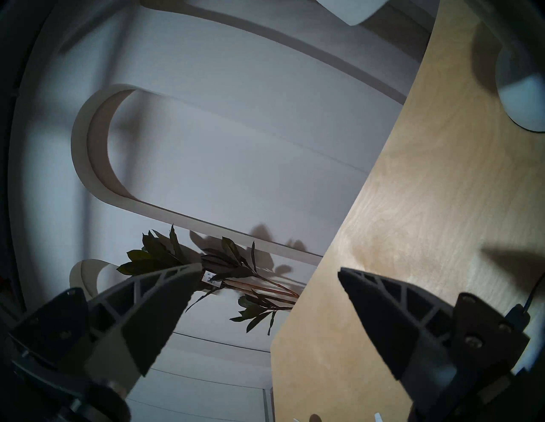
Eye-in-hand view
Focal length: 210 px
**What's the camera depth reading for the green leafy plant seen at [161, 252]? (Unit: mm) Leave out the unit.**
1197

